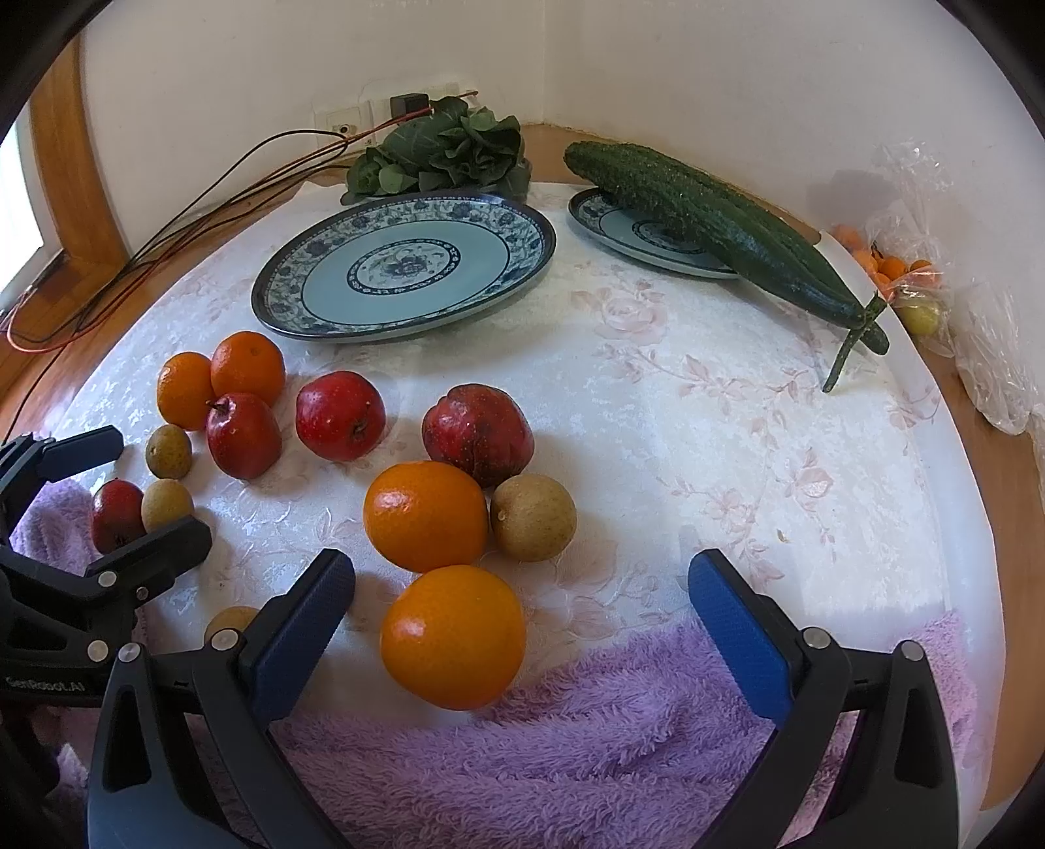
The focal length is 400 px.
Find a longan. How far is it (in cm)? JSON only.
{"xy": [533, 518], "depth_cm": 10.2}
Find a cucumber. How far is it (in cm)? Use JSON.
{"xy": [712, 226], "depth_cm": 18.3}
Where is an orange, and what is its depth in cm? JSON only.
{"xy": [452, 637], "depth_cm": 7.7}
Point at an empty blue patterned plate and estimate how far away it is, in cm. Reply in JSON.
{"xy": [405, 268], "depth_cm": 20.9}
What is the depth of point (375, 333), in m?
0.149
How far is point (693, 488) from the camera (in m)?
0.131
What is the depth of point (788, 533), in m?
0.119
